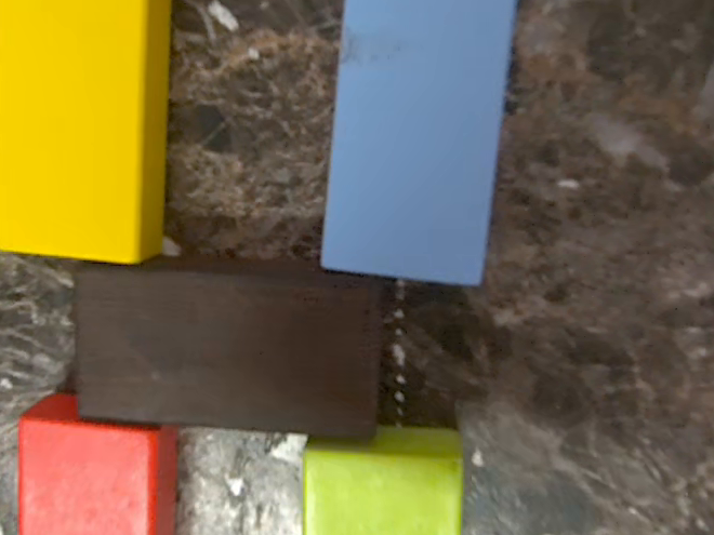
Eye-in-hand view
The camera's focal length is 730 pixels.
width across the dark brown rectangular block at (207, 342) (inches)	1.2
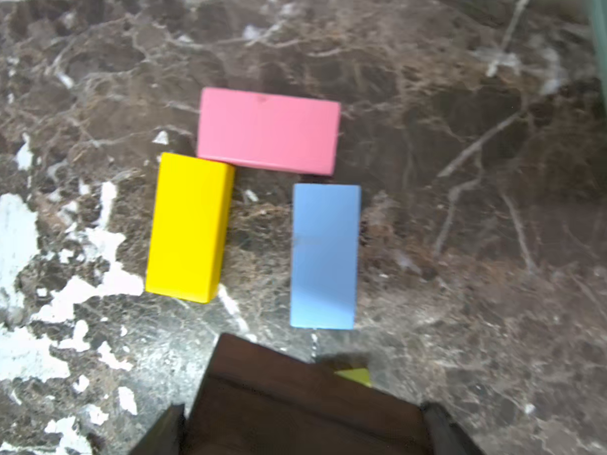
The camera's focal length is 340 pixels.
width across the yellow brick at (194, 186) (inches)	1.3
